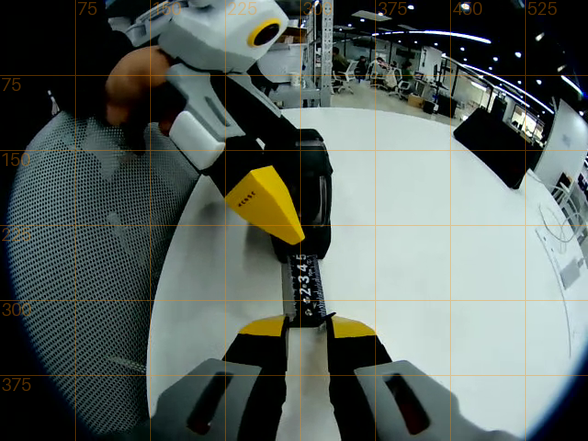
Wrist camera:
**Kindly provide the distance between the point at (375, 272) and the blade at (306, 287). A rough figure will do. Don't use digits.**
six centimetres

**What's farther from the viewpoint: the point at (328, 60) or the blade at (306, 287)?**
the point at (328, 60)

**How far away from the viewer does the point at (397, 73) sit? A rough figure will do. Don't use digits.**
three hundred thirteen centimetres

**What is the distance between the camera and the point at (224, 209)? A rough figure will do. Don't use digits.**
nineteen centimetres

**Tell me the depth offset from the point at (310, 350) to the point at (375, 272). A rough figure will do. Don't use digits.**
four centimetres

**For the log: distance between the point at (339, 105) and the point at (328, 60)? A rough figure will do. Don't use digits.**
two hundred twenty-nine centimetres

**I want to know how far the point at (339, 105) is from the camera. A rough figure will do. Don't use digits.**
two hundred fifty-eight centimetres

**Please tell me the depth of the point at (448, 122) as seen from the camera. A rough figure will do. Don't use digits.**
two hundred sixty-three centimetres

